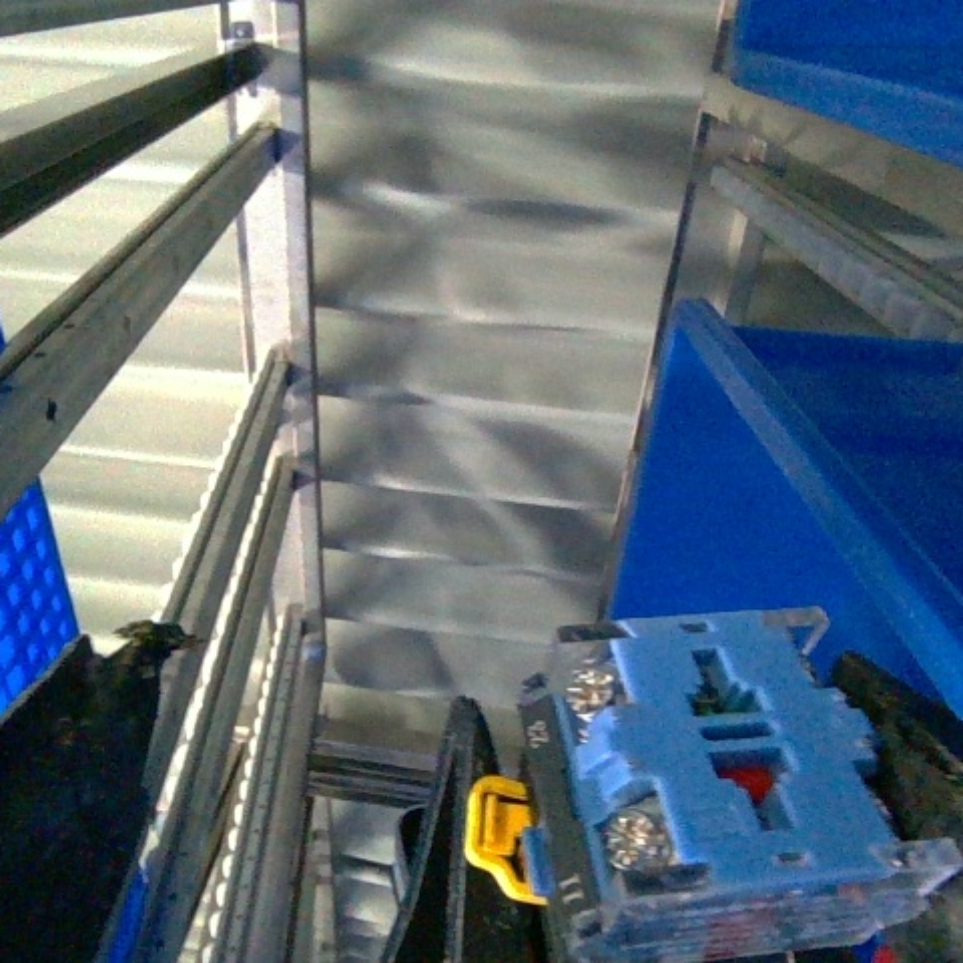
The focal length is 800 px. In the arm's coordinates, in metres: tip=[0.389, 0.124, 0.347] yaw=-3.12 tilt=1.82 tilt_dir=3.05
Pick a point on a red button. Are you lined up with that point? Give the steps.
Red button: pixel (755, 781)
Where the gripper would land if lowered straight down: (570, 683)
Offset right in the image ≈ -0.009 m (as if seen from straight overhead; perspective puts the point's pixel right of the landing spot)
Offset up in the image ≈ 0.002 m
Image right, in the arm's axes = (cos(yaw), sin(yaw)) = (cos(-3.12), sin(-3.12)) = (-1.000, -0.022)
Image up, in the arm's axes = (-sin(yaw), cos(yaw)) = (0.022, -1.000)
Move = offset right · image right + offset up · image up = -0.009 · (-1.000, -0.022) + 0.002 · (0.022, -1.000) = (0.009, -0.002) m
Goal = tip + move = (0.389, 0.124) + (0.009, -0.002) = (0.398, 0.122) m
Length of the move = √(0.009² + (-0.002)²) = 0.009 m
Lined up (within 0.02 m)? 0.009 < 0.02, so yes
